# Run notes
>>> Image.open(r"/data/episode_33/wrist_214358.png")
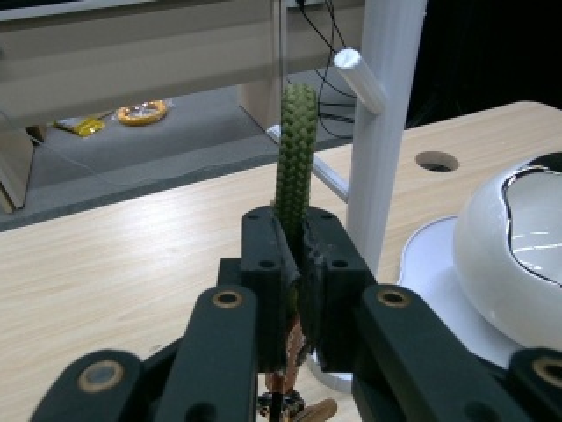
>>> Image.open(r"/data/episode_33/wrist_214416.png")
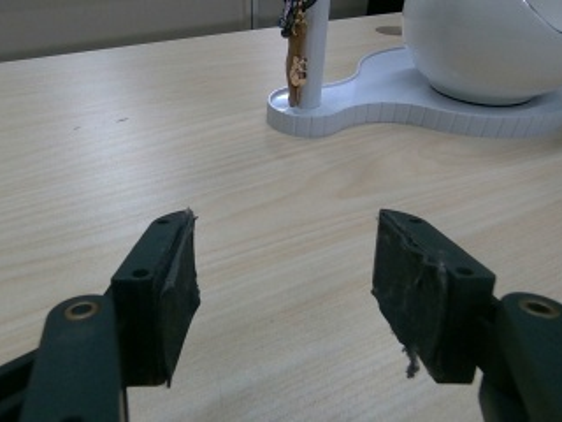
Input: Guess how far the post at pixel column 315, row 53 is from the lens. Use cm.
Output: That's 25.2 centimeters.
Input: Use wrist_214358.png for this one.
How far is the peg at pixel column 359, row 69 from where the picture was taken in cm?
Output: Roughly 10.6 centimeters from the viewpoint.
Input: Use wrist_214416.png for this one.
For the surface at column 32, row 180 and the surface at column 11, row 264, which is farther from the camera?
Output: The surface at column 32, row 180 is the farther one.
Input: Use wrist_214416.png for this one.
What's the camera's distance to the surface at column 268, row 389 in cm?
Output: I'd say 12.6 centimeters.
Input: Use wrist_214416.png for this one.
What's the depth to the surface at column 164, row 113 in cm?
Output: It's roughly 29.0 centimeters from the lens.
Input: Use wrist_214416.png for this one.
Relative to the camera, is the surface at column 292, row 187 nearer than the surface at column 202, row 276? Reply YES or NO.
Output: NO
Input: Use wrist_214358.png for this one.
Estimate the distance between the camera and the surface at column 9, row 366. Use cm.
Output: About 25.8 centimeters from the camera.
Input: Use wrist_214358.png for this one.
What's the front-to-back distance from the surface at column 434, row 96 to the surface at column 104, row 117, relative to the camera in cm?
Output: Around 68.1 centimeters, I think.
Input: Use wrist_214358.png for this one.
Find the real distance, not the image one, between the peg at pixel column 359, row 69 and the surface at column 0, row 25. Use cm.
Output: Around 141.2 centimeters.
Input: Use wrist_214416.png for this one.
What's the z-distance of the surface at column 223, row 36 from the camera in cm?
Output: Roughly 46.9 centimeters.
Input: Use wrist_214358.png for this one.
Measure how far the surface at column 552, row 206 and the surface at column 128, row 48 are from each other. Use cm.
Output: roughly 139.9 centimeters
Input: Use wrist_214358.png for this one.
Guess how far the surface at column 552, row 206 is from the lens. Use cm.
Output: About 28.6 centimeters from the camera.
